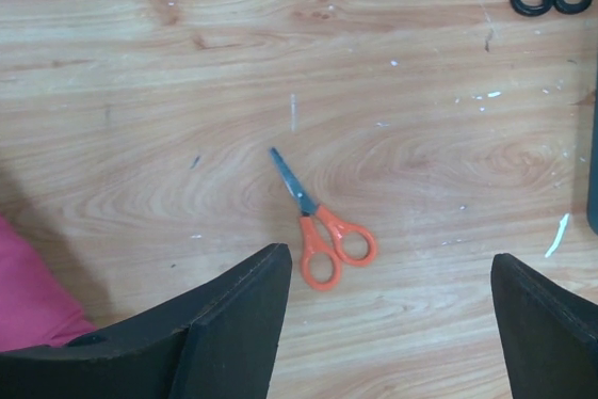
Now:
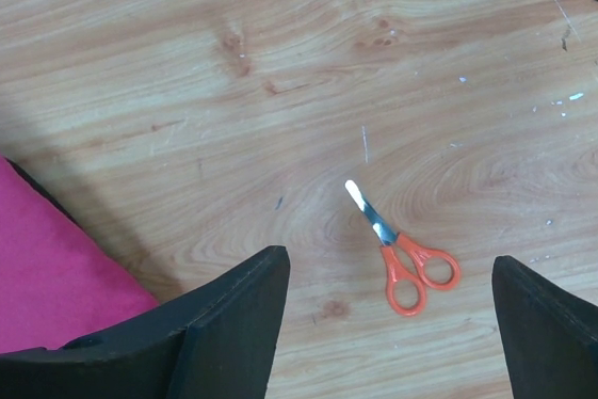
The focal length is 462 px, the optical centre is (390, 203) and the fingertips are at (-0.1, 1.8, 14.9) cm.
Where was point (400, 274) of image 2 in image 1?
[317, 248]
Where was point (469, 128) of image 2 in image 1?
[396, 110]
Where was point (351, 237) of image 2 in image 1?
[270, 205]
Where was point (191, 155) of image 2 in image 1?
[98, 99]
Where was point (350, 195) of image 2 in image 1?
[274, 163]
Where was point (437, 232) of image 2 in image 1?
[357, 207]
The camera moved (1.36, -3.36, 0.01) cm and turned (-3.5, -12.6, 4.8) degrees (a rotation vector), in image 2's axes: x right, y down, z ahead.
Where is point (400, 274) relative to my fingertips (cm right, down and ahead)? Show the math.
Match in image 1: (317, 248)
Lens distortion: small
Corrected for the turn = (317, 248) rotated by (3.5, 12.6, -4.8) degrees = (422, 221)
Parallax in y = 221 - 274 = -53 px
Pixels from centre = 221 - 203 = 18 px
Depth = (focal length · move down - pixels from centre · move ahead) / parallax = (462 · (-3.36) - 18 · 0.01) / (-53) = (-1552.32 - 0.18) / (-53) = -1552.5 / (-53) = 29.3 cm
Right of the camera = (x - centre x) · depth / focal length = (400 - 390) · 29.3 / 462 = 0.6 cm
Down from the camera = (y - centre y) · depth / focal length = (274 - 203) · 29.3 / 462 = 4.5 cm
Offset = (right, down, depth) - fingertips = (0.6, 4.5, 29.3) - (-0.1, 1.8, 14.9) = (0.7, 2.7, 14.4) cm
Would closing now pinch that exact spot? no
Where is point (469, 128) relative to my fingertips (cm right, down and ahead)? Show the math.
Match in image 1: (396, 110)
Lens distortion: small
Corrected for the turn = (396, 110) rotated by (3.5, 12.6, -4.8) degrees = (491, 73)
Parallax in y = 73 - 128 = -55 px
Pixels from centre = 73 - 203 = -130 px
Depth = (focal length · move down - pixels from centre · move ahead) / parallax = (462 · (-3.36) - (-130) · 0.01) / (-55) = (-1552.32 - (-1.3)) / (-55) = -1551.02 / (-55) = 28.2 cm
Right of the camera = (x - centre x) · depth / focal length = (469 - 390) · 28.2 / 462 = 4.8 cm
Down from the camera = (y - centre y) · depth / focal length = (128 - 203) · 28.2 / 462 = -4.6 cm
Offset = (right, down, depth) - fingertips = (4.8, -4.6, 28.2) - (-0.1, 1.8, 14.9) = (4.9, -6.4, 13.3) cm
Would closing now pinch that exact spot? no
